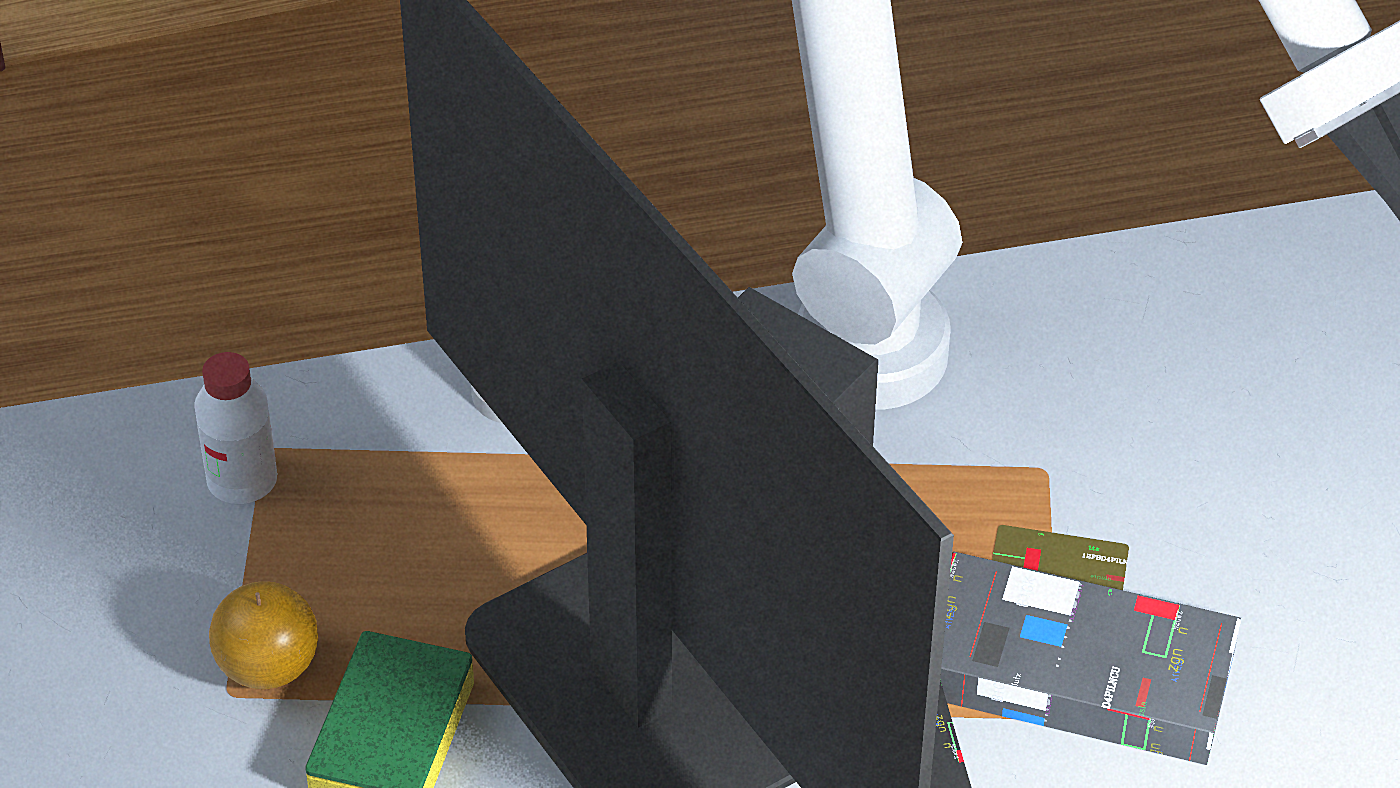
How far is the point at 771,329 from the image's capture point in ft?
7.209

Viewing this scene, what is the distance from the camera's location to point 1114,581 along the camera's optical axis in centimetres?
216.9

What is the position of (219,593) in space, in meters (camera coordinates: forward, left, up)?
(2.161, 0.309, -0.128)

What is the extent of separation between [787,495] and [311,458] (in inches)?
21.34

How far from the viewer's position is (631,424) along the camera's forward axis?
188.5 cm

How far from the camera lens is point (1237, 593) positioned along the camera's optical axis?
2.165 meters

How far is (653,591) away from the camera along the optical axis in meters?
1.989

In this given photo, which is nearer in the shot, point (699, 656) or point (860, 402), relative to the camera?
point (699, 656)

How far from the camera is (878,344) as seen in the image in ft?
7.376

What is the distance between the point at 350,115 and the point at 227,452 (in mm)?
1482

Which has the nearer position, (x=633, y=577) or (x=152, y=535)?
(x=633, y=577)

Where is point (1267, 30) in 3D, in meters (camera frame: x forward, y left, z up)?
(3.711, -0.627, 0.401)

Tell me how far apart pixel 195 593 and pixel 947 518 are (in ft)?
1.611

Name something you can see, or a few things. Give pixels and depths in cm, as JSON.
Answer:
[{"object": "monitor", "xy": [662, 468], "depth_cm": 191.2}, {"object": "bottle", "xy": [235, 431], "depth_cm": 215.8}]

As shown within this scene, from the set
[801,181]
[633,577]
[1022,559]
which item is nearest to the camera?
[633,577]

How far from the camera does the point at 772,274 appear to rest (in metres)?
3.457

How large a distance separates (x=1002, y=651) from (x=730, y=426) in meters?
0.350

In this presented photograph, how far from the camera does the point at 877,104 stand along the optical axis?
6.924 feet
